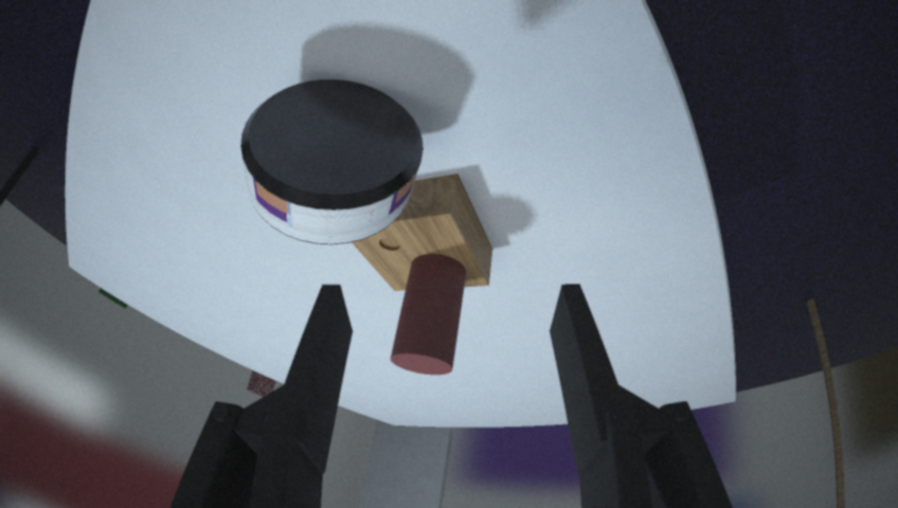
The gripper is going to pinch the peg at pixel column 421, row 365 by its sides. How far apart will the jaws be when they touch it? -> 39 mm
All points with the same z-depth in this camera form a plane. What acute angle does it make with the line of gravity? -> 34 deg
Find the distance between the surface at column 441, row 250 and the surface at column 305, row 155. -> 119 mm
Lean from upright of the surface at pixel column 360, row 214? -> 56 deg
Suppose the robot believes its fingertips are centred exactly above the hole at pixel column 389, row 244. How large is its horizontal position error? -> 114 mm
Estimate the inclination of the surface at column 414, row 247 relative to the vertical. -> 90 deg
